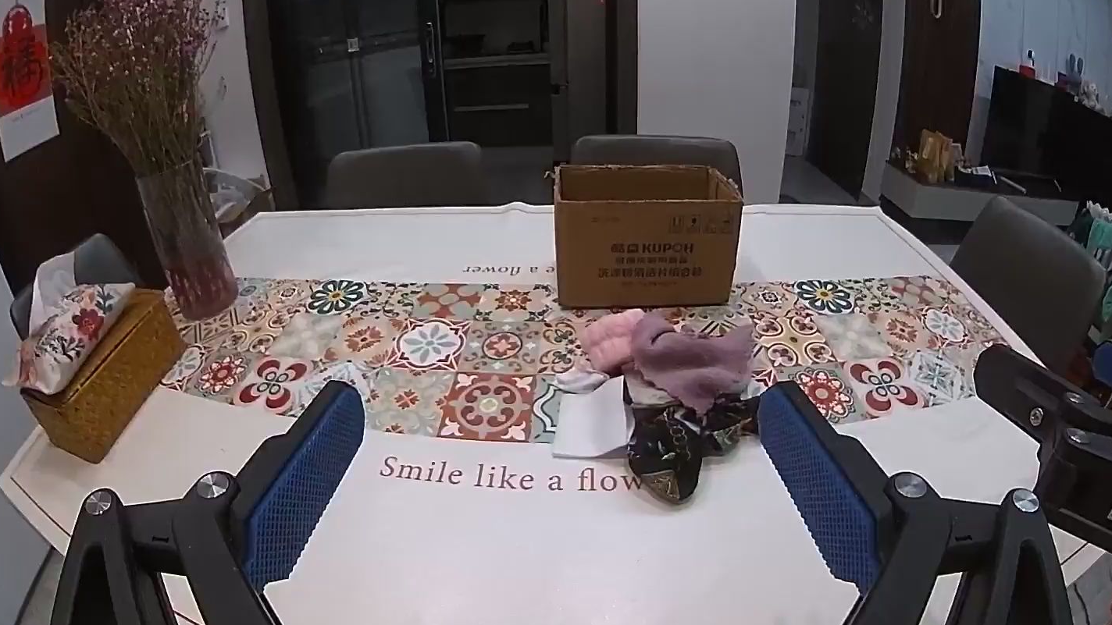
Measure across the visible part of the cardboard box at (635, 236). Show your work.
Actual size ≈ 22.8 cm
Endpoints: (555, 236), (739, 236)
Size in the image = 739 - 555 = 184 px
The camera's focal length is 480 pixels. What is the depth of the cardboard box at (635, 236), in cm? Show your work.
Depth = focal length * actual size / size in the image = 480 * 22.8 / 184 = 59.5 cm
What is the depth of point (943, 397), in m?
0.42
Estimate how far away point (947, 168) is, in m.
2.05
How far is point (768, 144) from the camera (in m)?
1.68
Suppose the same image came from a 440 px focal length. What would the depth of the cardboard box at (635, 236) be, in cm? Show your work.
Depth = focal length * actual size / size in the image = 440 * 22.8 / 184 = 54.5 cm
